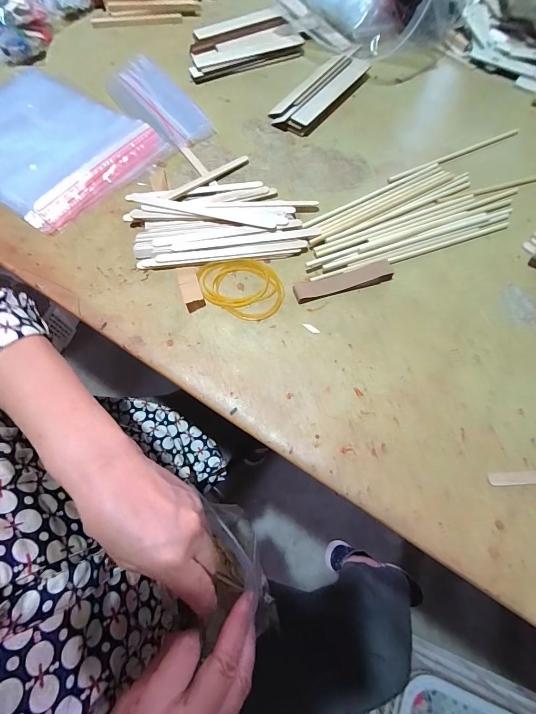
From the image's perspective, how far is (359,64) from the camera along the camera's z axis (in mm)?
469

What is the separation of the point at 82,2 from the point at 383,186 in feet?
1.926

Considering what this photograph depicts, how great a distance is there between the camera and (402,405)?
29.3 centimetres

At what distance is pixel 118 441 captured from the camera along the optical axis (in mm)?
256

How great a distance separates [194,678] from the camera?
0.716ft

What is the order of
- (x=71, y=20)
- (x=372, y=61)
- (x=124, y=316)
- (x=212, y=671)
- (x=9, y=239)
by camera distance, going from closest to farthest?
(x=212, y=671) → (x=124, y=316) → (x=9, y=239) → (x=372, y=61) → (x=71, y=20)

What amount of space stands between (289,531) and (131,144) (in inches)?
35.95

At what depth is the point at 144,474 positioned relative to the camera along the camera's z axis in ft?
0.831

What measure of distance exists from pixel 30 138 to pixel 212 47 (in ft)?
0.935

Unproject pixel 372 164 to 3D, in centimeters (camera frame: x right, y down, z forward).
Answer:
(13.0, -24.0, 41.5)

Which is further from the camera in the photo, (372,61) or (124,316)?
(372,61)

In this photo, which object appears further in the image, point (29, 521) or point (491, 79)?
point (491, 79)

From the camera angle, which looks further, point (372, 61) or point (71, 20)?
point (71, 20)

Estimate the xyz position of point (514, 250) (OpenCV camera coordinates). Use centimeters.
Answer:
(26.8, -11.5, 36.2)

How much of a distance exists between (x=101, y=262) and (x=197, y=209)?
0.386 feet

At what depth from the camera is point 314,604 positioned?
1.533 ft

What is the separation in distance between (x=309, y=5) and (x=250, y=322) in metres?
0.544

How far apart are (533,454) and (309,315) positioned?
223mm

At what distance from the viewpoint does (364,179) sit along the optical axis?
1.329ft

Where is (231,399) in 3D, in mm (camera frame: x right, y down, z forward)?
(-32, 37, 292)

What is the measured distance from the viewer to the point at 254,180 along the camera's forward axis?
395 mm

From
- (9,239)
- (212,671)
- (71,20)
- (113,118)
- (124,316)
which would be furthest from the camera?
(71,20)

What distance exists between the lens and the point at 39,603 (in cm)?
21.5
